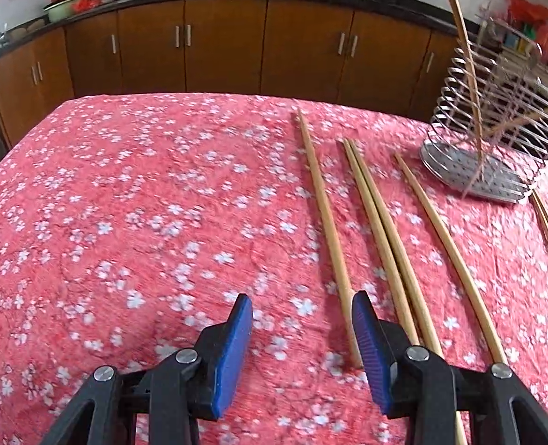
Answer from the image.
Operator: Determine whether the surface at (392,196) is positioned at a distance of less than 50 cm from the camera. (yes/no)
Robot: yes
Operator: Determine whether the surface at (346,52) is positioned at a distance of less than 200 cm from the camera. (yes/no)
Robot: yes
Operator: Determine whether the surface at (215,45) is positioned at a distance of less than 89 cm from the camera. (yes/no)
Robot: no
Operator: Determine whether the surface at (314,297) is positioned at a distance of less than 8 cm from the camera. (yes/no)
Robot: no
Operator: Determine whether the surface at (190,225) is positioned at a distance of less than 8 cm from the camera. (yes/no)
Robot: no
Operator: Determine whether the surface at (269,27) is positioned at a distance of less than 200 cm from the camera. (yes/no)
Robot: yes
